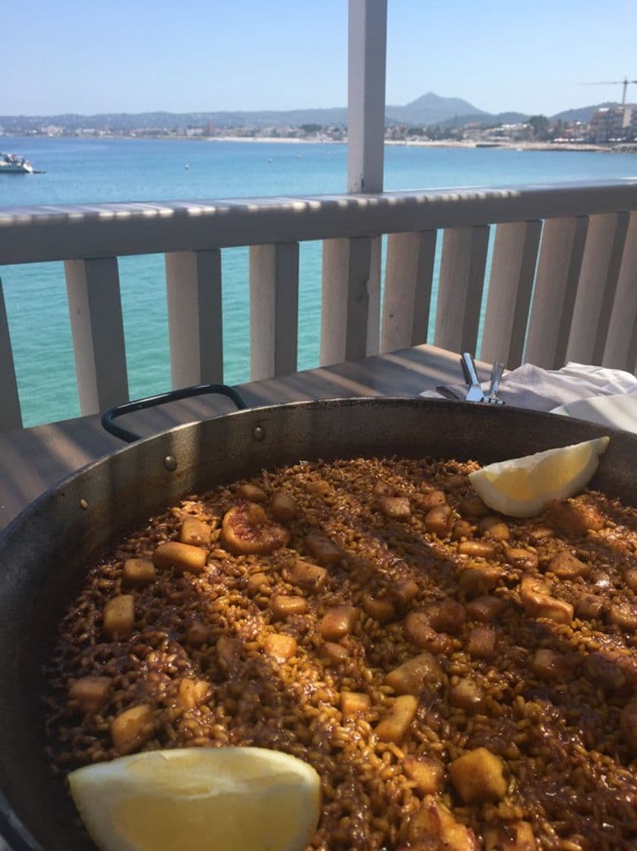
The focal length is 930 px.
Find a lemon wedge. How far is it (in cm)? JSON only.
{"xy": [538, 479], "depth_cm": 62.5}
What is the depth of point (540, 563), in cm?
59.0
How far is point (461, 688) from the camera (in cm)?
50.9
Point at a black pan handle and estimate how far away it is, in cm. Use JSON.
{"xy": [163, 401], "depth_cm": 66.2}
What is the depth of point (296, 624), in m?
0.541
